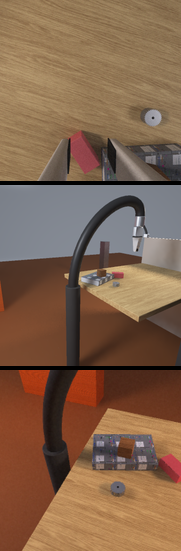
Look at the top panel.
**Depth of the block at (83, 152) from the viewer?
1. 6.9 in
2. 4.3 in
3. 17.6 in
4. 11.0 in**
4.

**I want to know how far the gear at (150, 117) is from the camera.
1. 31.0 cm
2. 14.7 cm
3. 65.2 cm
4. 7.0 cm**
1.

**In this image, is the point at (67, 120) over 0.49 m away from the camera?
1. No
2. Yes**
1.

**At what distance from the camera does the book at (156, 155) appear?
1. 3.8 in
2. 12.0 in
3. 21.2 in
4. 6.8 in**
2.

